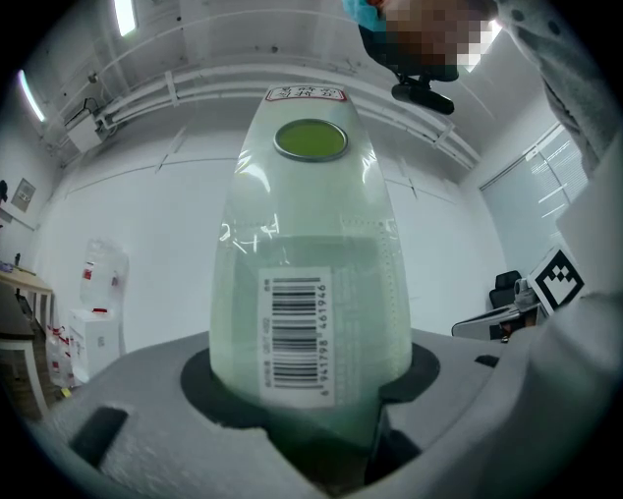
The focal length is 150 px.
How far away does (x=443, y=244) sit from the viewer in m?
1.198

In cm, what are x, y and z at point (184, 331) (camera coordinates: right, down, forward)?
(-70.3, 45.5, 60.7)

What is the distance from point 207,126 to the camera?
1177 millimetres

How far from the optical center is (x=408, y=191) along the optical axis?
1329 millimetres

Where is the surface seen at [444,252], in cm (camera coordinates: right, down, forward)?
(130.3, 3.6, 116.3)

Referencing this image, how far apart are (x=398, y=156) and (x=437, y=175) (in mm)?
822

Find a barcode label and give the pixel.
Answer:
[296, 337]

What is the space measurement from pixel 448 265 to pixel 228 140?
2.443m

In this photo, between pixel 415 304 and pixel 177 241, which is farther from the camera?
pixel 415 304

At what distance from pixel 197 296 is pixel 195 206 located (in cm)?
60.3

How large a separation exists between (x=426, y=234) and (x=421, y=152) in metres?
1.510

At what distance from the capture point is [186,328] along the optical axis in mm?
616

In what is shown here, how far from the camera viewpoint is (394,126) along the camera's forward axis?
1.217 m

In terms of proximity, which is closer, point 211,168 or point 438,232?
point 211,168

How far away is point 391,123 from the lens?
1.191 metres

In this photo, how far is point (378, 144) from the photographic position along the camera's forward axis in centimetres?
156.5

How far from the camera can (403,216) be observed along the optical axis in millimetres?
1176

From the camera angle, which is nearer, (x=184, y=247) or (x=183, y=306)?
(x=183, y=306)
